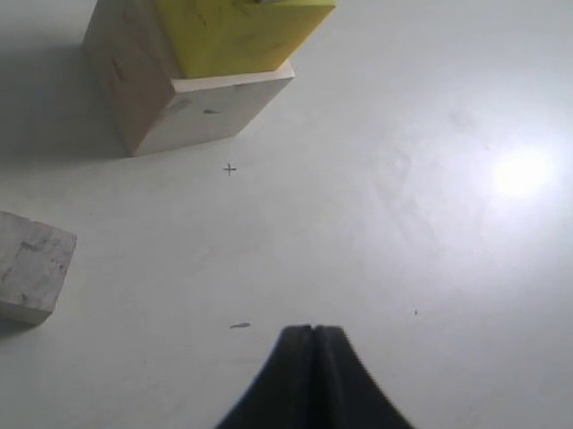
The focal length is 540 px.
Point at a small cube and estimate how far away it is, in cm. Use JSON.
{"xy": [15, 269], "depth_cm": 23.9}
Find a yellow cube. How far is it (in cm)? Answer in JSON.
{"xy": [222, 33], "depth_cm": 24.5}
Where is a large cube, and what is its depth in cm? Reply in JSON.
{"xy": [164, 111], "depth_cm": 28.4}
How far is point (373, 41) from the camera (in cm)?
49.3
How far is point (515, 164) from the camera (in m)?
0.555
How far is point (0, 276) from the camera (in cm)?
23.5
